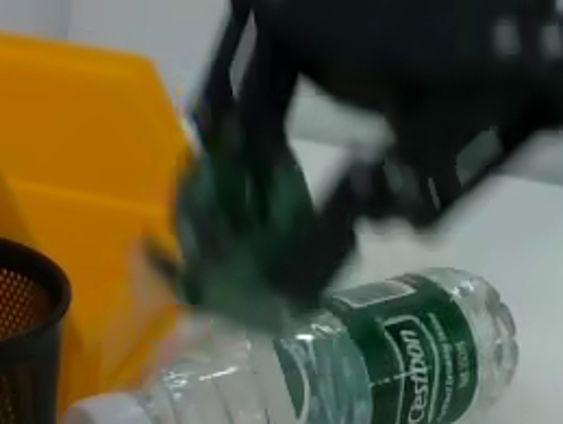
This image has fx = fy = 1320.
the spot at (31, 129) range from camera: 54.0 cm
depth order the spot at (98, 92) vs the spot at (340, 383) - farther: the spot at (98, 92)
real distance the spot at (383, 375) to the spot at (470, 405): 5.5 cm
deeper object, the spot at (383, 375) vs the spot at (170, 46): the spot at (170, 46)
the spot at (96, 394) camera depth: 43.8 cm
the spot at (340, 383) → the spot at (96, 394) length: 8.1 cm
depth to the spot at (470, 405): 49.4 cm
